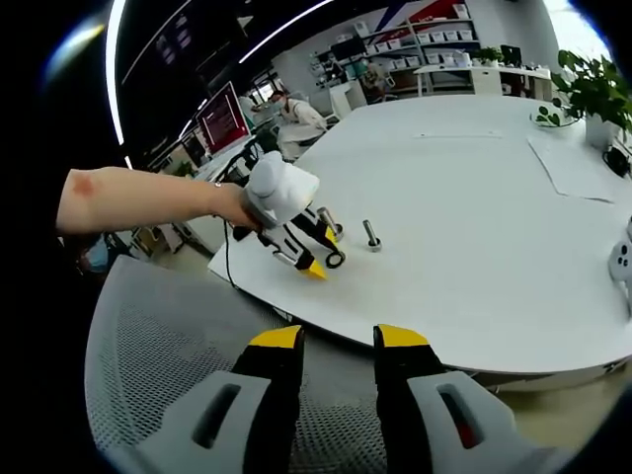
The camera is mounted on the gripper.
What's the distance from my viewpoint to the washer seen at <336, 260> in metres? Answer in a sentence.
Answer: It's 0.356m away.
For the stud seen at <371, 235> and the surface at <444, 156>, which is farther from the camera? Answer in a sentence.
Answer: The surface at <444, 156> is further away.
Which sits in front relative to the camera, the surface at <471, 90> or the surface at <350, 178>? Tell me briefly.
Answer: The surface at <350, 178>, by the look of it.
